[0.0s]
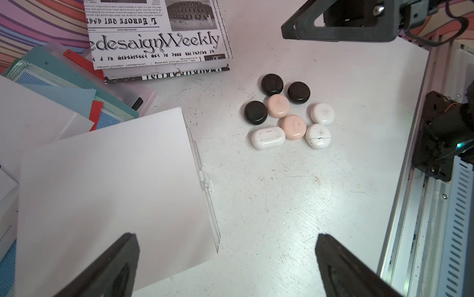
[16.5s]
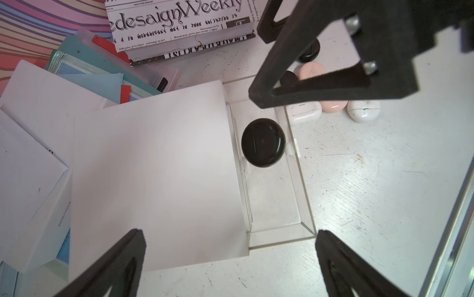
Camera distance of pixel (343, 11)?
6.7 centimeters
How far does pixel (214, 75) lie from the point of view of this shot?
33.5 centimeters
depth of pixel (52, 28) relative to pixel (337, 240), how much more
23.3 centimeters
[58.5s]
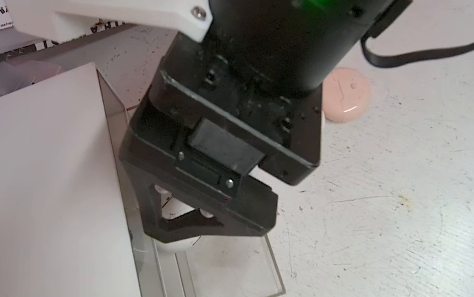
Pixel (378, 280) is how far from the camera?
28.7 centimeters
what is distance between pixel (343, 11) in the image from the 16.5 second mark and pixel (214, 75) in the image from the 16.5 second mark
29.3 centimeters
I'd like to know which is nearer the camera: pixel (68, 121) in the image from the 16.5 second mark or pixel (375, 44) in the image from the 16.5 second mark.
pixel (375, 44) in the image from the 16.5 second mark
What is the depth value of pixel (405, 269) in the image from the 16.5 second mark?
24.3 centimeters
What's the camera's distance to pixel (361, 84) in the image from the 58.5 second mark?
33.4 centimeters
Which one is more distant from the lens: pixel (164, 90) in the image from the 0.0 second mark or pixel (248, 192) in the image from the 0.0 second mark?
pixel (164, 90) in the image from the 0.0 second mark
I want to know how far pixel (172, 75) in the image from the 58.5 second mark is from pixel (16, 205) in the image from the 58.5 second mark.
12.9 centimeters
